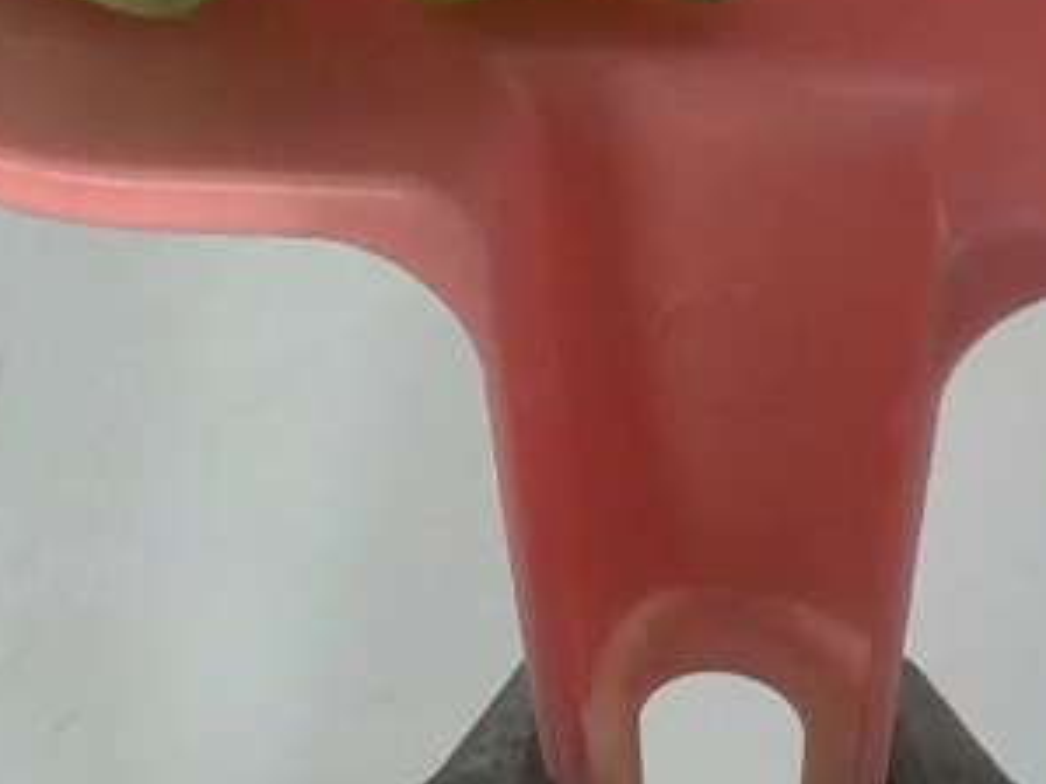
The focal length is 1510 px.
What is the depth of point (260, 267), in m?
0.377
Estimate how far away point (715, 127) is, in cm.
9.2
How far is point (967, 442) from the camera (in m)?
0.422
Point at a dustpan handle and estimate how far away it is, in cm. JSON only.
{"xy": [704, 330], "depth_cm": 9.7}
